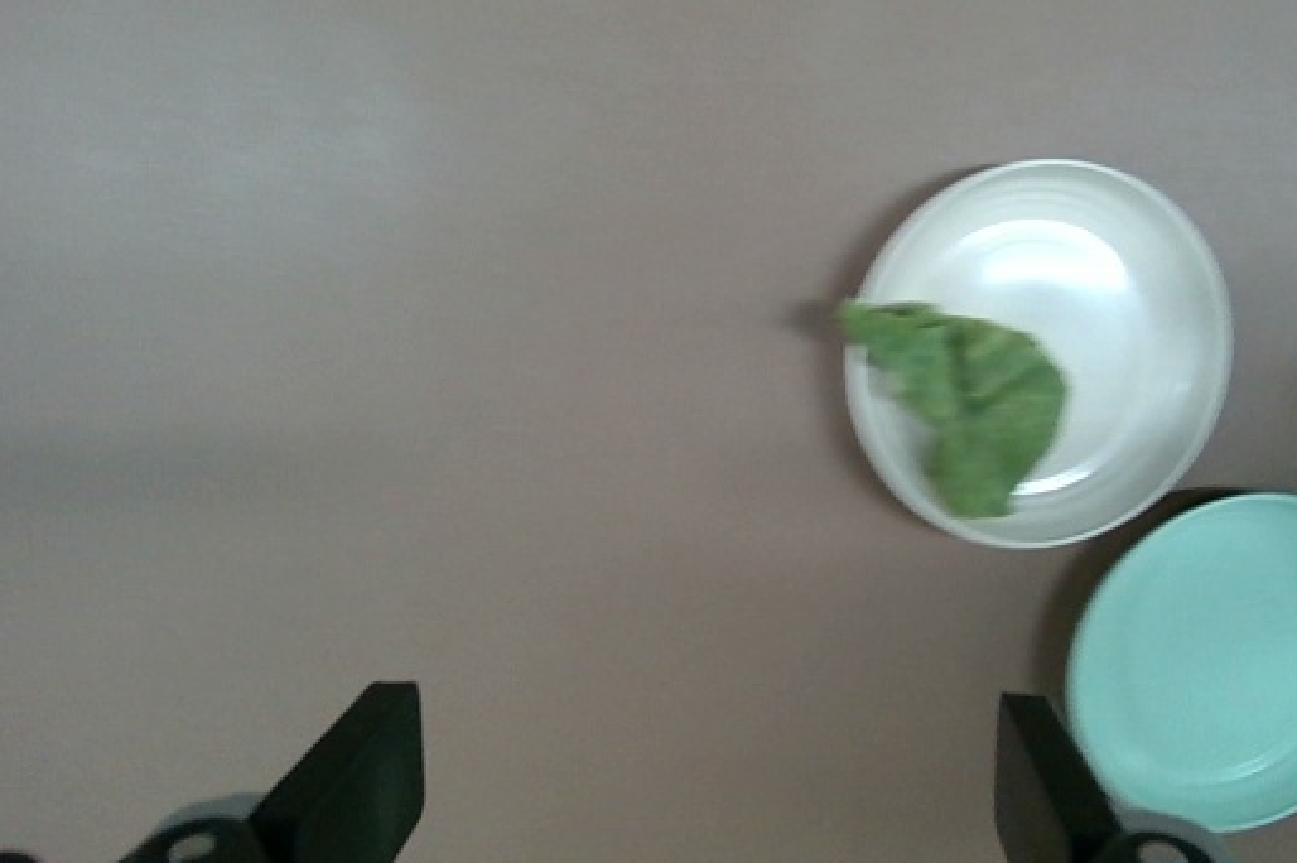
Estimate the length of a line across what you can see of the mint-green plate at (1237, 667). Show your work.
True size ~ 19.3 cm
Edge pixels: (1194, 822), (1285, 496)
Apparent size = sqrt((1285 - 1194)**2 + (822 - 496)**2) = 338 px
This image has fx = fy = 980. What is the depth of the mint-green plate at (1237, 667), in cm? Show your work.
Depth = focal length * true size / apparent size = 980 * 19.3 / 338 = 56.0 cm
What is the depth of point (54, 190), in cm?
44.4
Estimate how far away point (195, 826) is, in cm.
11.0
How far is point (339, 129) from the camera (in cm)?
45.6
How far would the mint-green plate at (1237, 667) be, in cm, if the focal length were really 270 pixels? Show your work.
Depth = focal length * true size / apparent size = 270 * 19.3 / 338 = 15.4 cm
